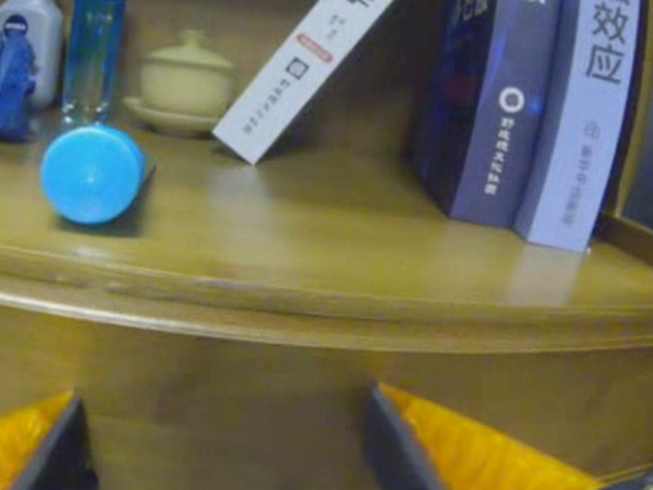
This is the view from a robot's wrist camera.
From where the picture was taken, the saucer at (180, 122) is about 361 mm away.
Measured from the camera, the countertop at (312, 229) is 217 mm away.
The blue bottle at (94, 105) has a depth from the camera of 383 mm.
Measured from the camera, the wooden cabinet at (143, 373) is 139 mm away.
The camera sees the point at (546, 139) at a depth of 253 mm.
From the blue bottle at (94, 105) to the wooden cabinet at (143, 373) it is 320 mm.
